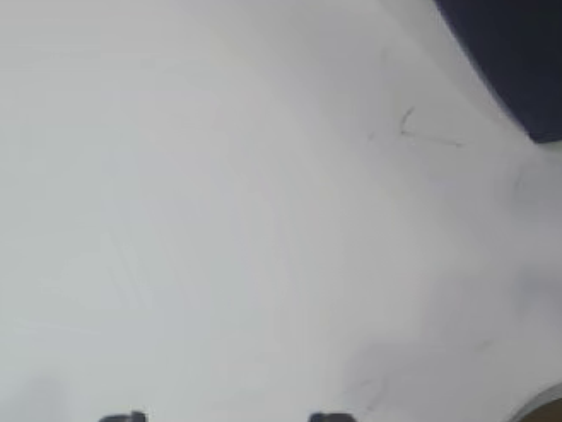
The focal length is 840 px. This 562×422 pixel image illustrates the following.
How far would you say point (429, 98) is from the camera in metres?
0.464

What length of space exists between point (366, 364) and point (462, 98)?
0.170 metres

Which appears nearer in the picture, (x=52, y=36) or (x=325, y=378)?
(x=325, y=378)

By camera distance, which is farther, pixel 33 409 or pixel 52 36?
pixel 52 36

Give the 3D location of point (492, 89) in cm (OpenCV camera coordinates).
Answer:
(11.1, -6.3, 46.0)

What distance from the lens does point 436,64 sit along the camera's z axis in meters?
0.481

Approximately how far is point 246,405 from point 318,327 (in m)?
0.049

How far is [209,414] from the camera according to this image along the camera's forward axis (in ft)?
1.168

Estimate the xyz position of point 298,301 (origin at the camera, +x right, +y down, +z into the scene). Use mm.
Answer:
(8, 42, 388)

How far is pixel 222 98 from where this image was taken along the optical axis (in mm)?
475

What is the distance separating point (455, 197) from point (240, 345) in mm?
131

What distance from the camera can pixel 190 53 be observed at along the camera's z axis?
1.639ft

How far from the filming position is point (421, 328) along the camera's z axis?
376 millimetres

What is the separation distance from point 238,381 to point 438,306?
0.315ft

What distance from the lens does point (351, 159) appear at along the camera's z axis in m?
0.440

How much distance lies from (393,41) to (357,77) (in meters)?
0.035

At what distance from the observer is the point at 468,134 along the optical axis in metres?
0.447

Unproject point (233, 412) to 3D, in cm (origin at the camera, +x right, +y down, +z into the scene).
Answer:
(-2.0, 8.7, 35.6)

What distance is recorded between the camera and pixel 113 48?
0.509 meters

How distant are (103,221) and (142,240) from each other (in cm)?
2.6
